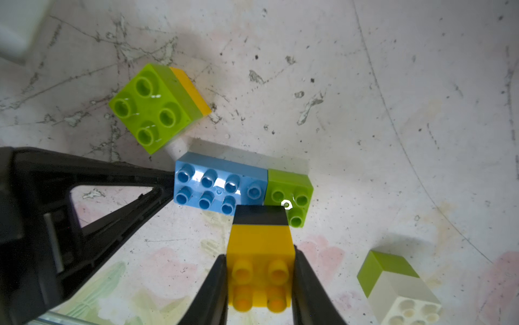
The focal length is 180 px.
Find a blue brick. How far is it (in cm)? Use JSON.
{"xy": [217, 184], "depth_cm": 12.5}
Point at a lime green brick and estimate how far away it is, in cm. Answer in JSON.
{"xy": [154, 106], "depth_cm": 9.2}
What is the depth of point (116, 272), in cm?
18.6
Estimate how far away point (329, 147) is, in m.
0.134
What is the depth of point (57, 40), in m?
0.120
